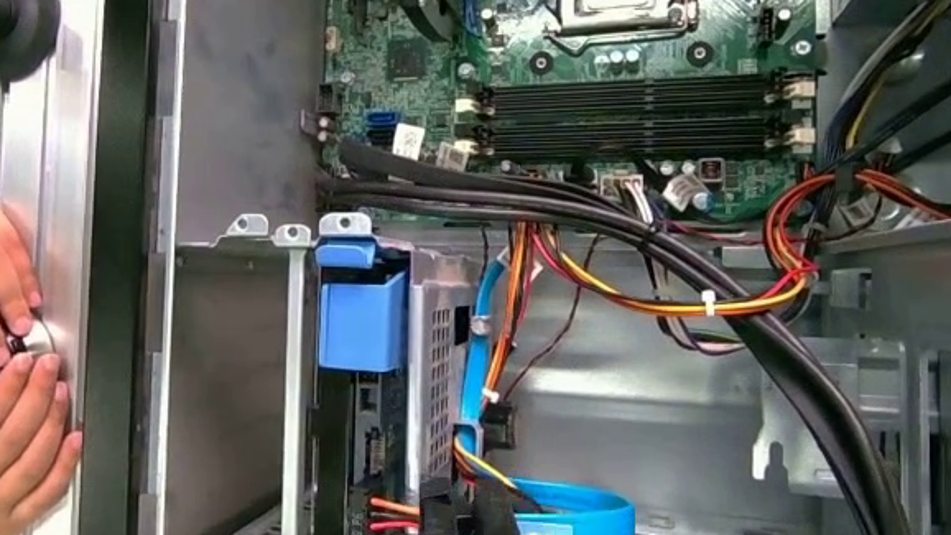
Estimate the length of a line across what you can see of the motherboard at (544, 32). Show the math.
Physical size ≈ 24.1 cm
Opposite edges: (326, 32), (815, 32)
Size in the image = 815 − 326 = 489 px
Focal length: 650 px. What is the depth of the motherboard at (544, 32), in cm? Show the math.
Distance = focal length × physical size / size in the image = 650 × 24.1 / 489 = 32.0 cm
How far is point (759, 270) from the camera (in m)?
0.30
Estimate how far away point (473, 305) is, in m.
0.28
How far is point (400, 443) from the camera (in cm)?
20.9
